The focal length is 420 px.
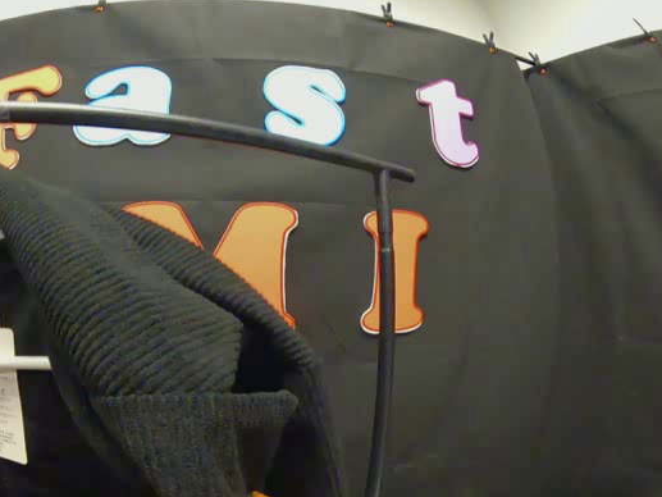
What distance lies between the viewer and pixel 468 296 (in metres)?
1.07

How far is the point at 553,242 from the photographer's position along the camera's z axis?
1186 millimetres

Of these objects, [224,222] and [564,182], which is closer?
[224,222]

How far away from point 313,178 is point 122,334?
2.854ft

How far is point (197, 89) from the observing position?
2.943ft

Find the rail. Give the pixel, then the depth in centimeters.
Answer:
[172, 123], 29.8 centimeters

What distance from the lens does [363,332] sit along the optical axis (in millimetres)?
960

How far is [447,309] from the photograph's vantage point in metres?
1.04

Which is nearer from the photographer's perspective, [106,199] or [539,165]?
[106,199]

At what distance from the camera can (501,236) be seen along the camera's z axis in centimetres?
111.9

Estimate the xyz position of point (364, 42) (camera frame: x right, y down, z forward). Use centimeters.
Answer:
(13.7, -68.2, 107.1)

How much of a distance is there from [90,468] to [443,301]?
0.96 metres

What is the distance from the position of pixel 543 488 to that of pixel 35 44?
7.557ft

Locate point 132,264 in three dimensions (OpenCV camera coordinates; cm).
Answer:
(-7.3, 0.5, 13.9)

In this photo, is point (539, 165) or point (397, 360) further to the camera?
point (539, 165)

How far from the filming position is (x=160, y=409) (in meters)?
0.10

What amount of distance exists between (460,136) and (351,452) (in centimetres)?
100.7

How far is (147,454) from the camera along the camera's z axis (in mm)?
96
